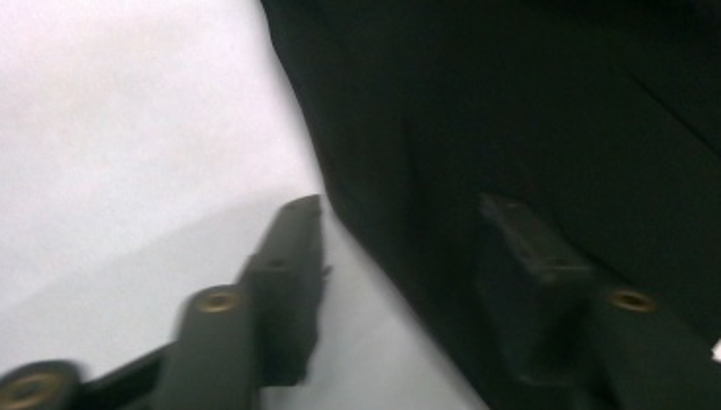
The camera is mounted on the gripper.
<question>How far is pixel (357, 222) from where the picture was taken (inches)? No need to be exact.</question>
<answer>It's about 4 in away.</answer>
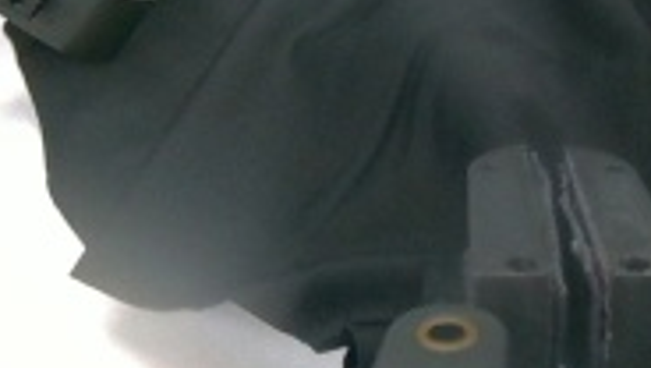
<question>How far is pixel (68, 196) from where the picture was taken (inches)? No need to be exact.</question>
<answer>It's about 7 in away.</answer>
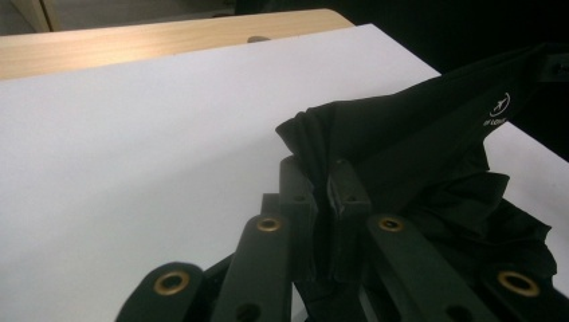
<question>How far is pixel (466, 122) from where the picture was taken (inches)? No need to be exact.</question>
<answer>It's about 8 in away.</answer>
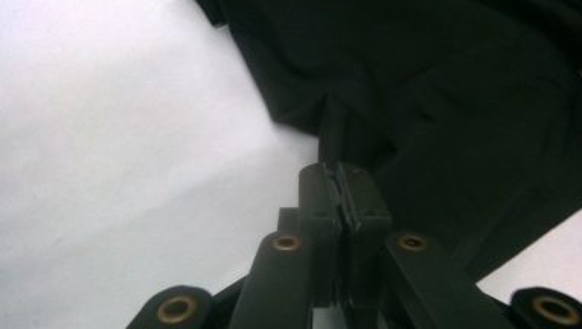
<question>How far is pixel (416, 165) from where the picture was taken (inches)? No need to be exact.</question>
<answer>It's about 5 in away.</answer>
